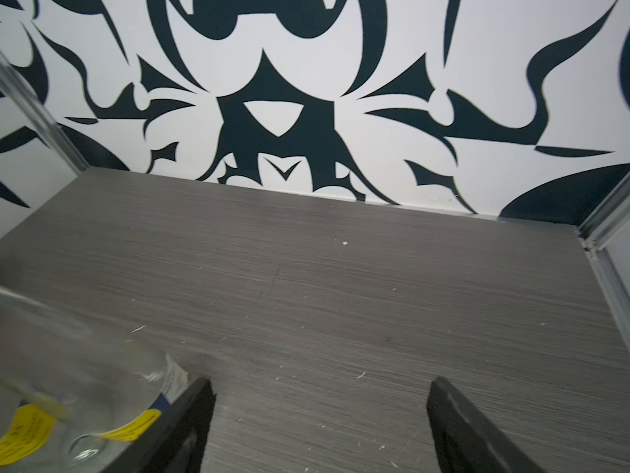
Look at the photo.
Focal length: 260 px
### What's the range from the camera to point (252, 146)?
21.5 inches

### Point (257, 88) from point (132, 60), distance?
9.4 inches

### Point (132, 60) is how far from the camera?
19.4 inches

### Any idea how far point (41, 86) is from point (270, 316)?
26.8 inches

